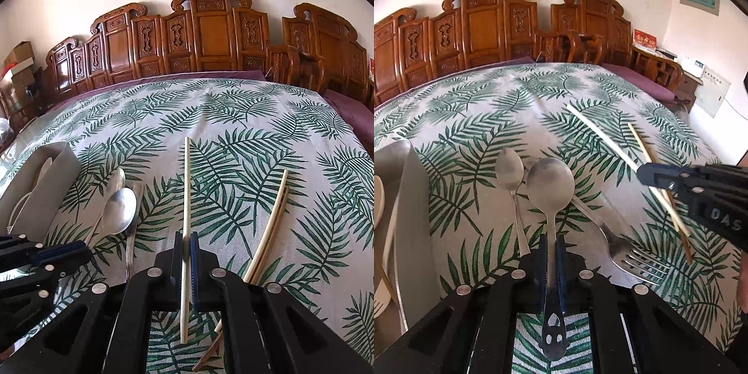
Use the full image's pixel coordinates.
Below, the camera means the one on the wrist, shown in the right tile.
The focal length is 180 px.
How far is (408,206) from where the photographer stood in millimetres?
98

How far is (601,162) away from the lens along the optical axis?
0.209 metres

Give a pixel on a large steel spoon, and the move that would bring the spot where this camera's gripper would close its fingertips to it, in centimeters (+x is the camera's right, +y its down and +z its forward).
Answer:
[551,184], offset (-0.2, -4.3, 3.1)

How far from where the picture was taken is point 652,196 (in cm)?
18.7

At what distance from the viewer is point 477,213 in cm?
14.9

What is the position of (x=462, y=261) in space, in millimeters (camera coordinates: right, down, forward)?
(-80, 60, 120)

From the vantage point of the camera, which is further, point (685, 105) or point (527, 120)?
point (685, 105)

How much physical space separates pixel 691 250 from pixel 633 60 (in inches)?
60.81

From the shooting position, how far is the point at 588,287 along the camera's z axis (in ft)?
0.231

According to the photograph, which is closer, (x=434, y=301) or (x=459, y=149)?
(x=434, y=301)

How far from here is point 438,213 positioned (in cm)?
14.1

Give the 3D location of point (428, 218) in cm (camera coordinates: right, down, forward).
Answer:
(-12.8, 2.9, 13.4)

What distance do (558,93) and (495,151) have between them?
0.204 m

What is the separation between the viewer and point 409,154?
4.50 inches

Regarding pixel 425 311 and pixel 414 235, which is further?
pixel 414 235

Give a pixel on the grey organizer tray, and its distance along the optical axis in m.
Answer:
[412,219], 0.099 m

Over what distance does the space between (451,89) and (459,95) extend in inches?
2.77

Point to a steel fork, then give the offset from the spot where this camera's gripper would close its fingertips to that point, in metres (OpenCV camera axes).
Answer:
(633, 259), offset (0.072, 0.022, 0.010)

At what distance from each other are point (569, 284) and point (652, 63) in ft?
4.850

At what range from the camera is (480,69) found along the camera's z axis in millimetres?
754

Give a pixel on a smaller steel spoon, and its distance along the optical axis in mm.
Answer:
(509, 173), 173 mm
